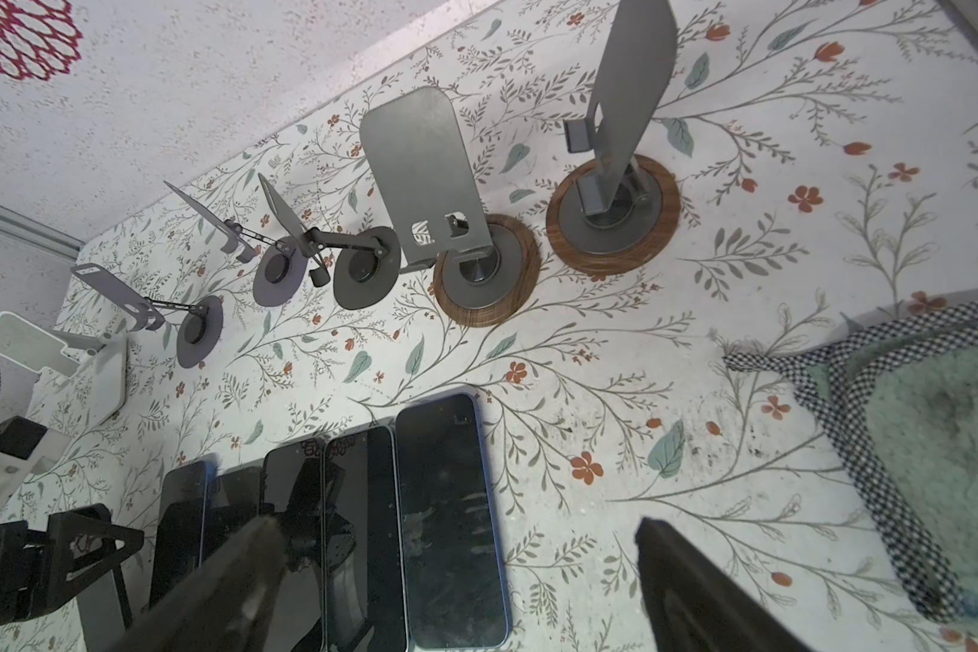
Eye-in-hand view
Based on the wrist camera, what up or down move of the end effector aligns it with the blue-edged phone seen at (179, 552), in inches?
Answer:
10.6 down
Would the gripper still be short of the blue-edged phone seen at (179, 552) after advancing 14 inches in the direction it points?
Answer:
No
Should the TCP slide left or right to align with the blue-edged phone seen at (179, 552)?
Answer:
left
